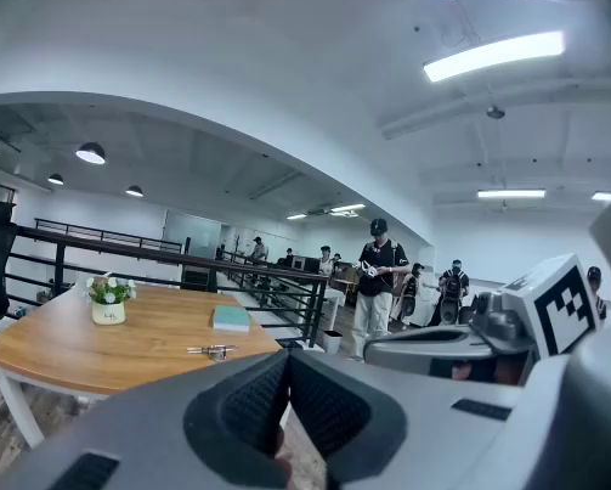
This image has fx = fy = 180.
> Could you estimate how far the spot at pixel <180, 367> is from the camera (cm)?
36.5 cm
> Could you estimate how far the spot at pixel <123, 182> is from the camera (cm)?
370.2 cm
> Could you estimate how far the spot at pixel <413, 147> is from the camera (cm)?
279.1 cm
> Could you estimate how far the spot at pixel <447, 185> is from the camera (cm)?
349.7 cm
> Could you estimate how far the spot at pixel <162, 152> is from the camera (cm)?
359.7 cm
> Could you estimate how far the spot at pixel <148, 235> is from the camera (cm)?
447.8 cm
